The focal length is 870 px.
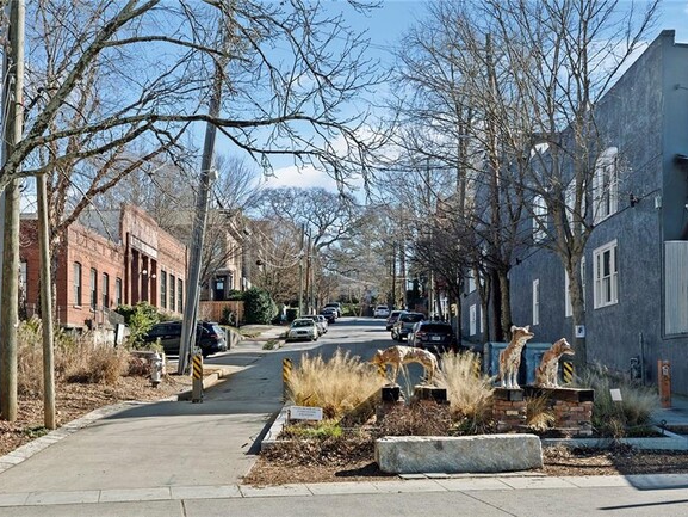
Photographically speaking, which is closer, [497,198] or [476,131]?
[476,131]

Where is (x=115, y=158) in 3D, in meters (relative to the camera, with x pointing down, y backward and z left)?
(-1.77, -15.49, 4.05)

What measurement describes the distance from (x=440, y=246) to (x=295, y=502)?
832 inches

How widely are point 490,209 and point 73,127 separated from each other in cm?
1774

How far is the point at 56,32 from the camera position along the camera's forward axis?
16.9 metres

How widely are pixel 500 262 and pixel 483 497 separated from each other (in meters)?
17.3

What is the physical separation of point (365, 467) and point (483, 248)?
18.2 meters

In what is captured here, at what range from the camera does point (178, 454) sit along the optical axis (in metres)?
12.2

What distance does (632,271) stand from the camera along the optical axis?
21.6 m

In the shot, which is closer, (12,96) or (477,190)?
(12,96)

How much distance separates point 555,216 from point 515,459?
28.1 feet

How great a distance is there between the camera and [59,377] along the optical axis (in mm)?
19430

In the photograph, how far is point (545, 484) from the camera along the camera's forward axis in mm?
10214

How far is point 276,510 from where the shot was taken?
8817mm

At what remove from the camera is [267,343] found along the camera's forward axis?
46914 mm

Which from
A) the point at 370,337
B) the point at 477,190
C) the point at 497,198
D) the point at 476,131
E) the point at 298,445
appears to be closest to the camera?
the point at 298,445

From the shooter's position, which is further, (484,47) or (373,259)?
(373,259)

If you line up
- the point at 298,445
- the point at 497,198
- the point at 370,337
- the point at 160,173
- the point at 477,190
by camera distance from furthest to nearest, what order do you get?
the point at 370,337 → the point at 477,190 → the point at 497,198 → the point at 160,173 → the point at 298,445

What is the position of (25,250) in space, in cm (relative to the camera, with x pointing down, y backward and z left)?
(-31, -3217, 1167)

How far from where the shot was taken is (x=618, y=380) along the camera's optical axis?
2028 centimetres

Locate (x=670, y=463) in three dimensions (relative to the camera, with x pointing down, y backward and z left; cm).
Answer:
(269, -1137, -428)

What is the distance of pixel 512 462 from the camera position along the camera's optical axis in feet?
36.0

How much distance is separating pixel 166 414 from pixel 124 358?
5530mm
